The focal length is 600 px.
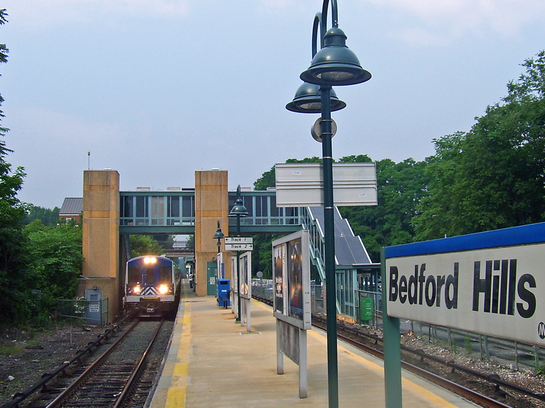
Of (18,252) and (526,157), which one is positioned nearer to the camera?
(18,252)

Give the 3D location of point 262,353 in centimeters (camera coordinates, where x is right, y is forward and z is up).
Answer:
(-22, 1358, -340)

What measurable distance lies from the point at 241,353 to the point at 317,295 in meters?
14.0

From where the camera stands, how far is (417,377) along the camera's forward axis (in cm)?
1007

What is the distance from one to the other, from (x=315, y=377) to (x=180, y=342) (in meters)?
6.75

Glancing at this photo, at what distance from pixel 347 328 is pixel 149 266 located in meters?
15.0

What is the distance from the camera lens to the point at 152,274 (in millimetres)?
30872

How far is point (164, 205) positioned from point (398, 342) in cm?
4643

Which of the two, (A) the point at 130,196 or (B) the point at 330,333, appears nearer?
(B) the point at 330,333

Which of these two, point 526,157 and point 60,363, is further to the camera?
point 526,157

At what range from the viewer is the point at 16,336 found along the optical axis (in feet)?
67.9

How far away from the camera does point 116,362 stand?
1598 centimetres

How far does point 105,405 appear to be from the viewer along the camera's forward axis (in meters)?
10.6

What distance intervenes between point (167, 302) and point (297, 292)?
23.1 meters

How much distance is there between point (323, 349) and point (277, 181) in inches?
304

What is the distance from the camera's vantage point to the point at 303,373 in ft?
28.1

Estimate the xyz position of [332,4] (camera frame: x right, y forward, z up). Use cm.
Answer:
(71, 703, 235)

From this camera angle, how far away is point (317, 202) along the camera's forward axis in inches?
269

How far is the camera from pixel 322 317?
24.5 m

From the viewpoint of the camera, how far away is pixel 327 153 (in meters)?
6.82

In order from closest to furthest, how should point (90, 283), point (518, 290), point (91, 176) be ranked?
point (518, 290)
point (90, 283)
point (91, 176)

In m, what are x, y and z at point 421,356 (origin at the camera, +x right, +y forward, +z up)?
(3.17, 12.65, -3.25)

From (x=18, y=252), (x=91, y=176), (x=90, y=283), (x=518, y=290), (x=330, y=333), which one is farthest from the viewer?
(x=91, y=176)
